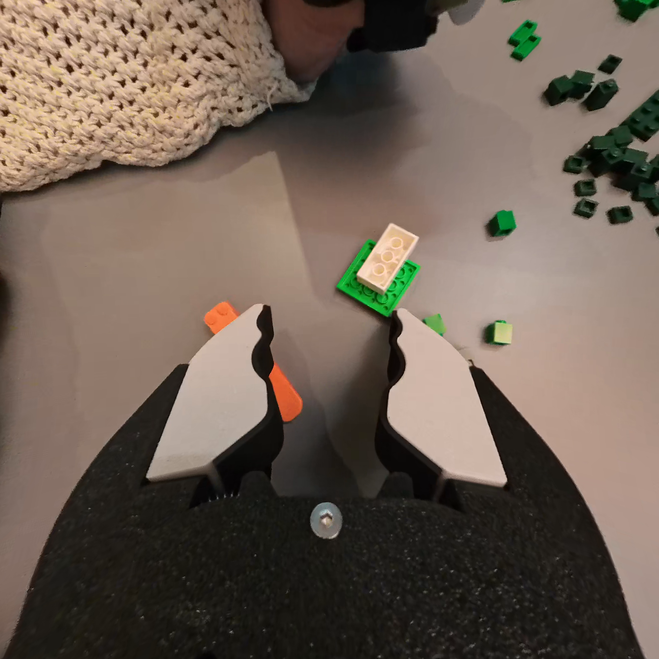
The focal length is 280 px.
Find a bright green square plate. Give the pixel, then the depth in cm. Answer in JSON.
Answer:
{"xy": [374, 296], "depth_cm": 14.5}

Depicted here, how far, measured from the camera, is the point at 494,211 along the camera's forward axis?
5.94 inches

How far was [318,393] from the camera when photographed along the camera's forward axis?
144mm

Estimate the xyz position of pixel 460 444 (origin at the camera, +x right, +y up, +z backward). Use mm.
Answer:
(32, -28, -67)

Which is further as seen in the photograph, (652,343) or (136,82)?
(136,82)

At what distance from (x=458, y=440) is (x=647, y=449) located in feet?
0.40

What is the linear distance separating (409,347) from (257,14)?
16.8 cm

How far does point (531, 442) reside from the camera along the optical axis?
67 mm

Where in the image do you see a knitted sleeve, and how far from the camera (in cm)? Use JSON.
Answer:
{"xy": [107, 89], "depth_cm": 15.2}

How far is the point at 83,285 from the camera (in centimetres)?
17.6

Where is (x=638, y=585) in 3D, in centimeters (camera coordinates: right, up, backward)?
(12.6, -10.4, -11.2)

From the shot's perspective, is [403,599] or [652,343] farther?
[652,343]

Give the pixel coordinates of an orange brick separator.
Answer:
[281,388]

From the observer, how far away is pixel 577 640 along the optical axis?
3.8 cm

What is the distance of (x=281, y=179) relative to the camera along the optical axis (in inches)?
6.78

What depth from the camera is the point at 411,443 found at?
6.7 centimetres

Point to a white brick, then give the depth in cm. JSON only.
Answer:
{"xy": [386, 258], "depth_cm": 13.7}

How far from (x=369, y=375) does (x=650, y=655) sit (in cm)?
15.1

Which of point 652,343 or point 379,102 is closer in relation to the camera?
point 652,343

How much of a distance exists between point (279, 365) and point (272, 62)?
0.16 metres

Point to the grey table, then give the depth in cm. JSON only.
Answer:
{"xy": [178, 249], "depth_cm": 17.2}

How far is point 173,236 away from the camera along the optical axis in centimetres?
17.4
